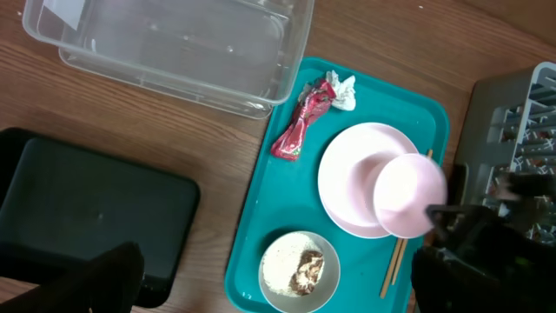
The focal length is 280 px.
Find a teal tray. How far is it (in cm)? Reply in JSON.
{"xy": [282, 209], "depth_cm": 45.2}
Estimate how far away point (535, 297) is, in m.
0.268
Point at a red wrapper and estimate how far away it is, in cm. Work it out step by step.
Location: (314, 107)
Edge pixels: (281, 158), (328, 83)
Size in the image = sqrt((328 - 281)^2 + (158 - 83)^2) = 89 px
Physical size ≈ 13.2 cm
Depth = focal length * physical size / size in the image = 280 * 13.2 / 89 = 41.5 cm
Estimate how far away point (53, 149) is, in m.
0.402
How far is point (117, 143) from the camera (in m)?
0.419
